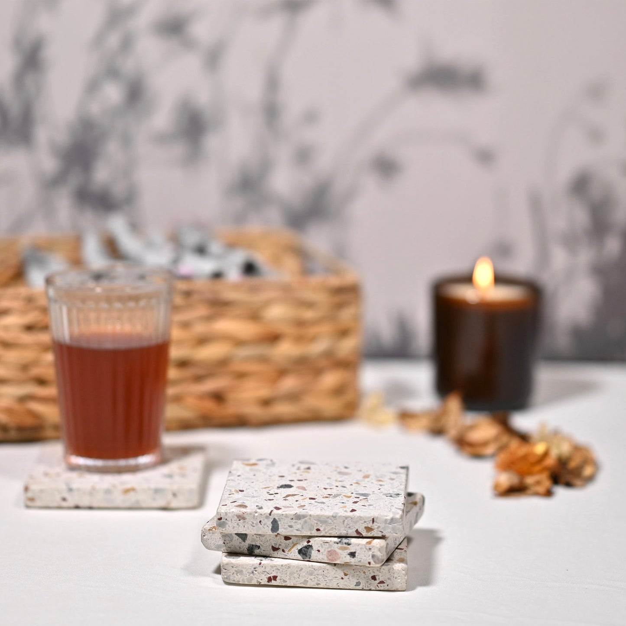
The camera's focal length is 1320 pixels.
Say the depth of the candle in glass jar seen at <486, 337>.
Approximately 95.2 cm.

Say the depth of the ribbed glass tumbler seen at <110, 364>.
Approximately 78.7 cm.

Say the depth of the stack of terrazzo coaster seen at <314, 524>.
Approximately 66.4 cm.

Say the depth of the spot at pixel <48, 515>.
Approximately 75.4 cm.

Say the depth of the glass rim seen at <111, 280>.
Approximately 81.2 cm.

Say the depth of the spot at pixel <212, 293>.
Approximately 88.5 cm.

